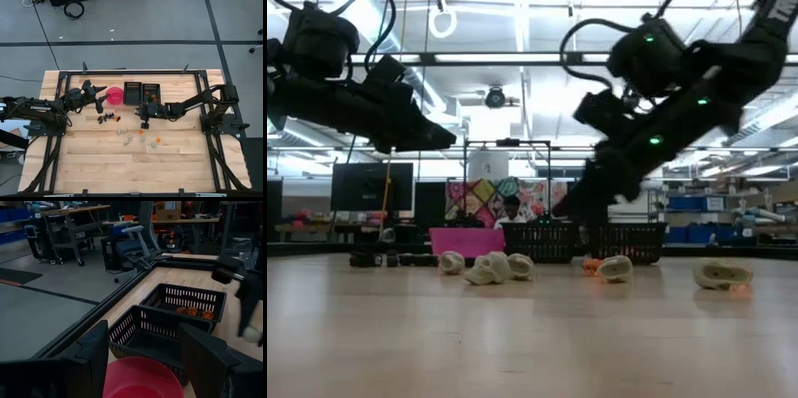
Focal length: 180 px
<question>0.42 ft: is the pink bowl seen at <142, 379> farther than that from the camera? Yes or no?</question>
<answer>Yes</answer>
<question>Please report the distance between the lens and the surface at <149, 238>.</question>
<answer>Maybe 6.9 ft.</answer>
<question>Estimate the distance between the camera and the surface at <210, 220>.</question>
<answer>It's about 7.2 ft away.</answer>
